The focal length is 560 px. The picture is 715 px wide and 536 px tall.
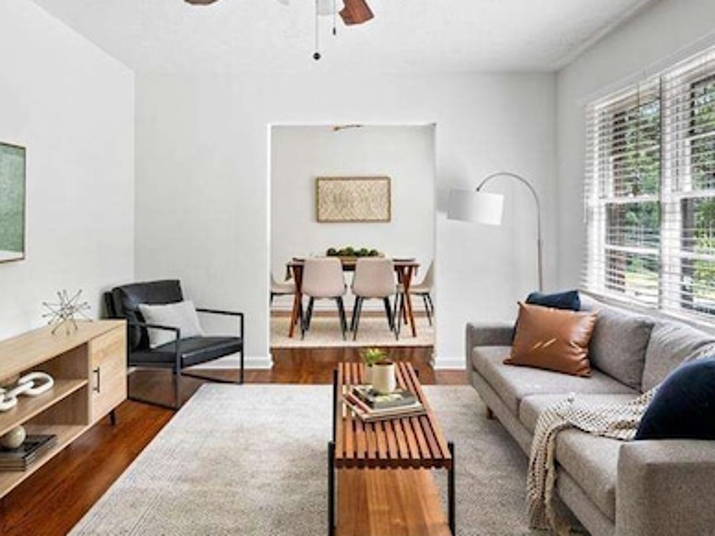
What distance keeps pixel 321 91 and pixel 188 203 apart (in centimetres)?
151

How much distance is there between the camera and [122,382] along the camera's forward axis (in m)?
3.54

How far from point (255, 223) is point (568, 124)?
2.76 meters

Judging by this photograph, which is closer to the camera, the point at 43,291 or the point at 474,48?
the point at 43,291

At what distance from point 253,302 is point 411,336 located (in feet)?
6.57

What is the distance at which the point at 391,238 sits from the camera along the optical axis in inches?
293

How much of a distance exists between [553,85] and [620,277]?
189 cm

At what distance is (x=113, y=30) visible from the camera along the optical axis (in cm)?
361

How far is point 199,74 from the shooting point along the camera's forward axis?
15.5 ft

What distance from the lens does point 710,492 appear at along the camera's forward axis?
174 cm

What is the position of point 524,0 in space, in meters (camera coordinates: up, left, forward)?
(1.56, -0.97, 3.19)

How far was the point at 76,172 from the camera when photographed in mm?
3795

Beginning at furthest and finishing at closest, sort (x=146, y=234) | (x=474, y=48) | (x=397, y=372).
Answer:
(x=146, y=234)
(x=474, y=48)
(x=397, y=372)

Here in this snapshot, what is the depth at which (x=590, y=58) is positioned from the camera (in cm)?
414

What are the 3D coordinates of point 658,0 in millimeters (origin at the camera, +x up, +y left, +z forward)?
(1537, -1725, 3159)

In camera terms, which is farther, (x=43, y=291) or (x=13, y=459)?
(x=43, y=291)

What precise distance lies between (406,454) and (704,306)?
1851mm

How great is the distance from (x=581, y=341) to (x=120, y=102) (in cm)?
384

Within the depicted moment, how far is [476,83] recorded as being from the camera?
15.8 ft

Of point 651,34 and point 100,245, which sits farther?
point 100,245

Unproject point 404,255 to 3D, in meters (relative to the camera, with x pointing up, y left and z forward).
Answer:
(0.19, -0.61, 7.47)

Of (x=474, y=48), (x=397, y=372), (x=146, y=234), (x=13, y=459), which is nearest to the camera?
(x=13, y=459)

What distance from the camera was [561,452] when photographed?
233cm
